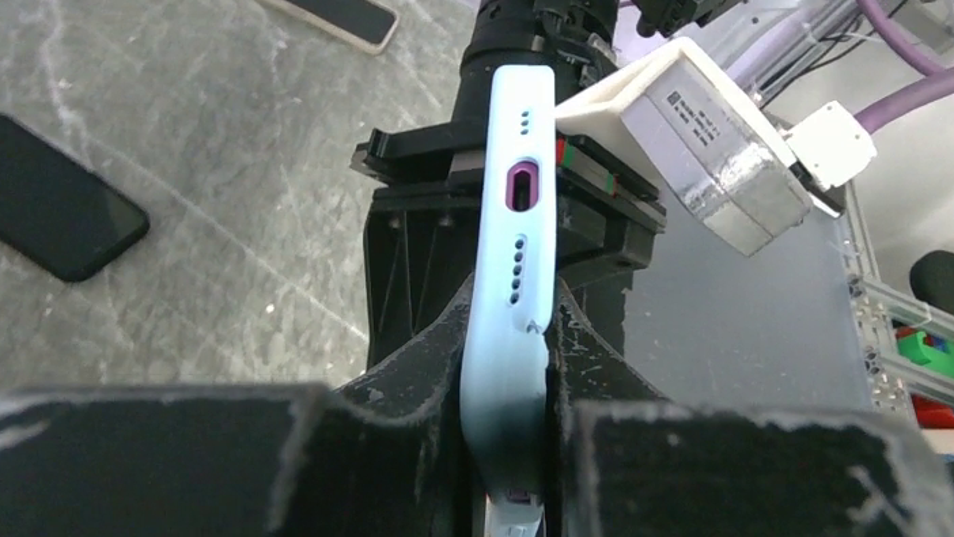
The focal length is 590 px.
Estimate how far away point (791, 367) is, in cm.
73.2
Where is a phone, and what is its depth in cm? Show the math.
Pixel: (45, 204)
Edge pixels: (11, 247), (70, 159)
Size in pixels = √((70 − 11)² + (247 − 159)²) = 106 px
Real size ≈ 7.9 cm
Depth = focal length × real size / size in pixels = 590 × 7.9 / 106 = 44.0 cm
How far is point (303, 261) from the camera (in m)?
0.520
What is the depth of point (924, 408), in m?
0.893
